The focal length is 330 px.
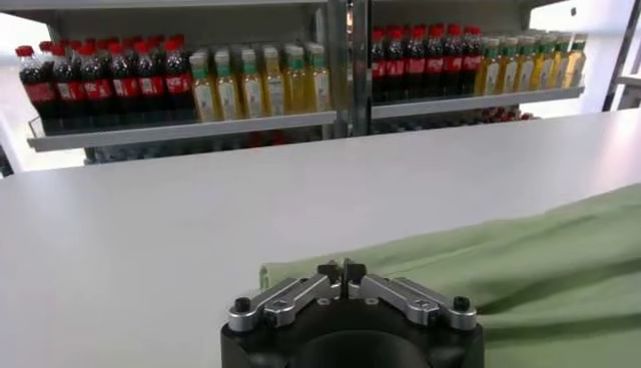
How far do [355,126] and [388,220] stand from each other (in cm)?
70.7

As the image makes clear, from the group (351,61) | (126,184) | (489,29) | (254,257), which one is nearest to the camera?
(254,257)

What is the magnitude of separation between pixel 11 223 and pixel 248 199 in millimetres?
250

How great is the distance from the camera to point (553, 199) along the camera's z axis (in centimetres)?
37.2

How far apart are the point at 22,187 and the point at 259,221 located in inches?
13.65

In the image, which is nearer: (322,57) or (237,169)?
(237,169)

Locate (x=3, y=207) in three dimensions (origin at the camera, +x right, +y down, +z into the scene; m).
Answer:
(-0.375, 0.024, 0.382)

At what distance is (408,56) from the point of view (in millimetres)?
1092

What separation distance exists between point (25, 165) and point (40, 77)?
813mm

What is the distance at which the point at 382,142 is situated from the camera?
0.55 metres

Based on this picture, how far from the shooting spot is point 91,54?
89.5 centimetres

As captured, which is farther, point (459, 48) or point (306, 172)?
point (459, 48)

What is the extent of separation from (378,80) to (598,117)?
61.2 cm

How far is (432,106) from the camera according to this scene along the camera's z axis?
44.93 inches

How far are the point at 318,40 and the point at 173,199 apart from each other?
109.7 centimetres

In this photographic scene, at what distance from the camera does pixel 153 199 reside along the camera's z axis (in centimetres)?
39.2

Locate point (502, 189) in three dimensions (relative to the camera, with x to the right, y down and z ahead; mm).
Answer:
(215, 3, 393)

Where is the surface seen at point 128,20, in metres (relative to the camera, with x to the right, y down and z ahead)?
(-0.672, -0.575, 1.123)

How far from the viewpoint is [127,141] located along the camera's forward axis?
0.97 metres

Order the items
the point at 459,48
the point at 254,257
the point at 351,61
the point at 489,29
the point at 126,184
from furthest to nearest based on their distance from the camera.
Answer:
the point at 489,29, the point at 459,48, the point at 351,61, the point at 126,184, the point at 254,257

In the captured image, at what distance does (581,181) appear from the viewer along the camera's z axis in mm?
409

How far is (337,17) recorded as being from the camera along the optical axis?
96.2 centimetres
